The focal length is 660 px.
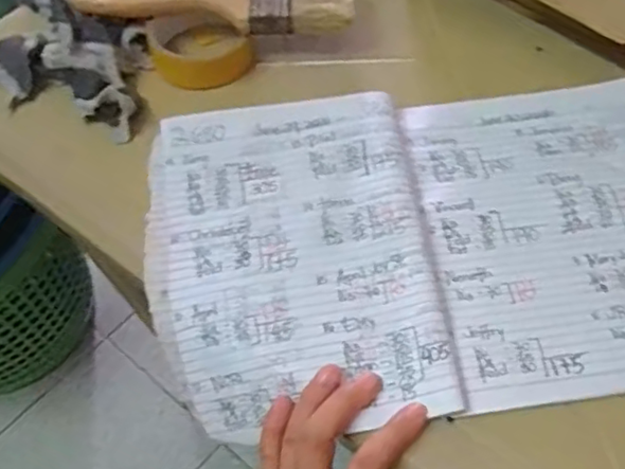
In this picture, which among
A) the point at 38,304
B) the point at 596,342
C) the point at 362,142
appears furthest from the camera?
the point at 38,304

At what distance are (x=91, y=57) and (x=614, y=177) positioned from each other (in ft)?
1.37

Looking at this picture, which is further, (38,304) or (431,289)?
(38,304)

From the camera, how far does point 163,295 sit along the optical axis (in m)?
0.45

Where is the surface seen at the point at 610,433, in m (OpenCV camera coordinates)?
(0.178, 0.118, 0.370)

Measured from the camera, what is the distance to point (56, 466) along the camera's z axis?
1.10 m

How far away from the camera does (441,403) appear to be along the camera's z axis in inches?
15.11

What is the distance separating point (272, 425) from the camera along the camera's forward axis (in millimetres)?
405

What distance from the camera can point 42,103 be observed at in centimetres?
56.5

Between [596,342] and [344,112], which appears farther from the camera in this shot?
[344,112]

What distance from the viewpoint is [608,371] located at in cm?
38.9

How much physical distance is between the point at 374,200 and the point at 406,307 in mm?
83

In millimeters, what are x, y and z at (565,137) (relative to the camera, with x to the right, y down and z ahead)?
(195, -75, 489)

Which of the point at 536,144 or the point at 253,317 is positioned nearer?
the point at 253,317

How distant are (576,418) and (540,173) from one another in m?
0.18

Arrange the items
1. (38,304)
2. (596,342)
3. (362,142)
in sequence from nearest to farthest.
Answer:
(596,342), (362,142), (38,304)

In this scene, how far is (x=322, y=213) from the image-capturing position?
45.9cm

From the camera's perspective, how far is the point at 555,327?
0.41 meters

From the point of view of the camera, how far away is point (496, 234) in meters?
0.45

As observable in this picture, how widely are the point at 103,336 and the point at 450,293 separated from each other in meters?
0.92

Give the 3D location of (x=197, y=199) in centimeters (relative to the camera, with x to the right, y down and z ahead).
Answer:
(-7.9, -2.4, 47.8)

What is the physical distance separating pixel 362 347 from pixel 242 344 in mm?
78

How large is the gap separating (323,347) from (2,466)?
0.91m
